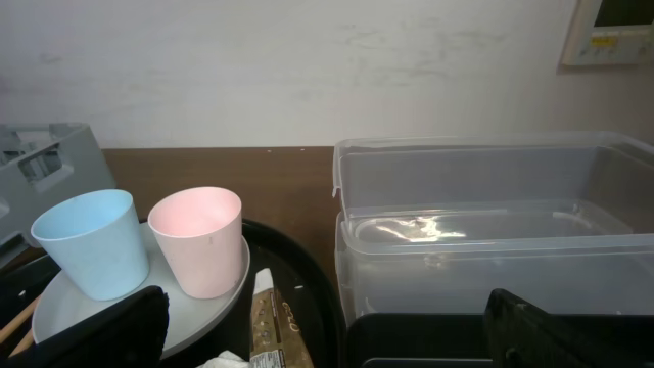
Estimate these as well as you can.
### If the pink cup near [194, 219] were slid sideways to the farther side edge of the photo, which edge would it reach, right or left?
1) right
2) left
1

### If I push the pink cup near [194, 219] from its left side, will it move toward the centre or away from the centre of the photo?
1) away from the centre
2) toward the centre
2

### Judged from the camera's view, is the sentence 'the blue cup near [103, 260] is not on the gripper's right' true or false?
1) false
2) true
2

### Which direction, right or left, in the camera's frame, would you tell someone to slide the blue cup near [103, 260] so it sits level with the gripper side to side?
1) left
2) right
2

